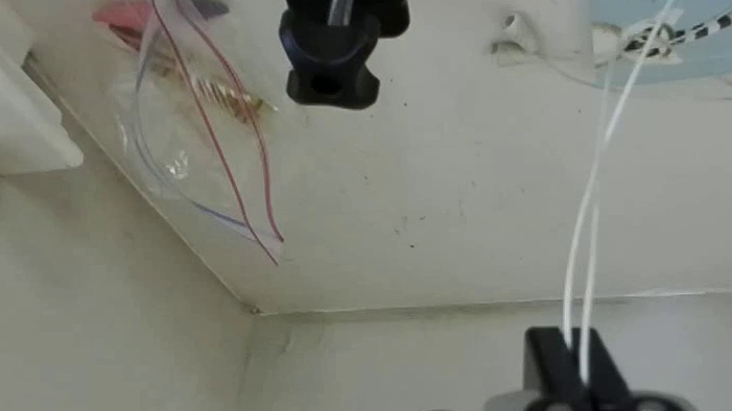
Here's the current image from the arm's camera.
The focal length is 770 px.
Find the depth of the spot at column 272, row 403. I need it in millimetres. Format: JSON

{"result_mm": 645}

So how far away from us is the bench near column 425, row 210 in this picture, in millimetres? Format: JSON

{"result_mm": 552}

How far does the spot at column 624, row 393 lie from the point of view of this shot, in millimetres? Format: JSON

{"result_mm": 131}

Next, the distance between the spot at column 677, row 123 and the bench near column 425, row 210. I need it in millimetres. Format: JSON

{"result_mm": 181}

